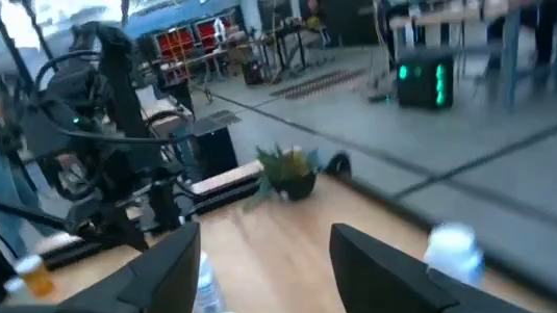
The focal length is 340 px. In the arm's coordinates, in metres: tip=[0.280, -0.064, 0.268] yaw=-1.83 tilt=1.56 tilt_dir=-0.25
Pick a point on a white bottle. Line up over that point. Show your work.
White bottle: pixel (454, 255)
Where the gripper would land: below the image
Gap right in the image ≈ 0.176 m
Gap up in the image ≈ 0.209 m
Image right, in the arm's axes = (cos(yaw), sin(yaw)) = (cos(-1.83), sin(-1.83)) = (-0.256, -0.967)
Image up, in the arm's axes = (-sin(yaw), cos(yaw)) = (0.967, -0.256)
Move = gap right × image right + gap up × image up = 0.176 × (-0.256, -0.967) + 0.209 × (0.967, -0.256) = (0.157, -0.224) m
New position = tip + move = (0.280, -0.064) + (0.157, -0.224) = (0.437, -0.288) m
Distance to move = √(0.157² + (-0.224)²) = 0.274 m
Lined up already (within 0.02 m)? 0.274 ≥ 0.02, so no
